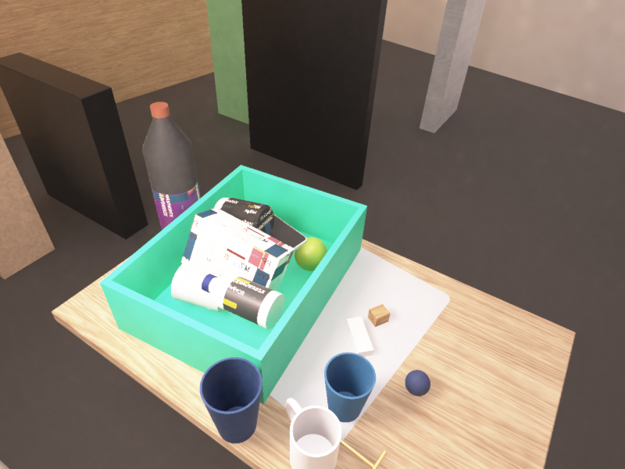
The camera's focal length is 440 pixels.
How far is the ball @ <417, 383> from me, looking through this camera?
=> About 680mm.
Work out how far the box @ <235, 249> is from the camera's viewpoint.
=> The box @ <235, 249> sits about 734mm away.
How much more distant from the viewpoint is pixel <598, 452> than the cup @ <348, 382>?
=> Depth difference is 653mm.
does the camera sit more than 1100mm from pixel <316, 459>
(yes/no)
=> No
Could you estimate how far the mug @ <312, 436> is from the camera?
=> Looks like 644mm.
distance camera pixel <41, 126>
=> 1814mm.
